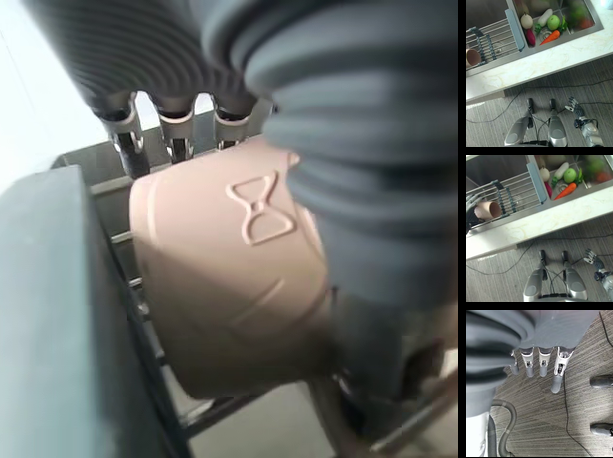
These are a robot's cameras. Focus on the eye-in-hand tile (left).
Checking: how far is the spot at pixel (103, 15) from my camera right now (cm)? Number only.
6.5
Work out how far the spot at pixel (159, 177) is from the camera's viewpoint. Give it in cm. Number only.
9.6
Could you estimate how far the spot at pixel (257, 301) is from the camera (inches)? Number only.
3.0
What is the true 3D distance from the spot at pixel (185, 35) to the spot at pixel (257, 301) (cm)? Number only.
6.4
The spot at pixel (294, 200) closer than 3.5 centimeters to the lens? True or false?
false
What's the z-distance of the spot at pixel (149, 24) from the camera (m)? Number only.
0.067
